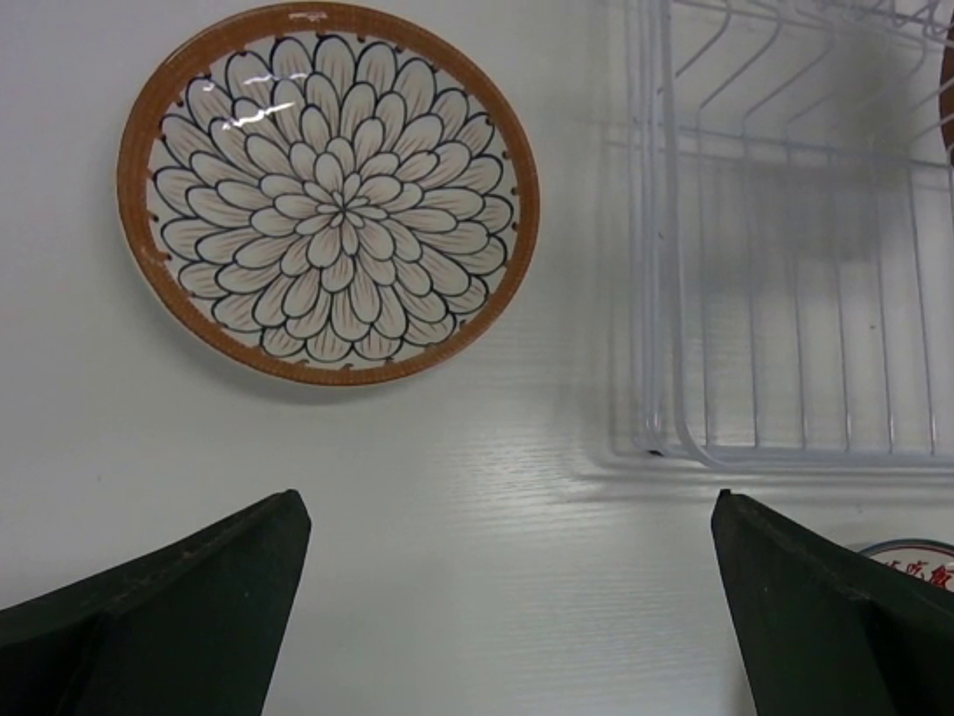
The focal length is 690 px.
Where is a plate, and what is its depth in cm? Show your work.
Pixel: (327, 184)
Endpoints: (117, 194), (537, 194)
Size in the image = 537 - 117 = 420 px
Physical size ~ 20.3 cm
Depth = focal length * physical size / size in the image = 690 * 20.3 / 420 = 33.4 cm
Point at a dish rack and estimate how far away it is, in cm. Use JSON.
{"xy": [848, 309], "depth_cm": 43.6}
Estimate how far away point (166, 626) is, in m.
0.09
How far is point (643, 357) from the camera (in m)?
0.40
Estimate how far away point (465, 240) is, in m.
0.37
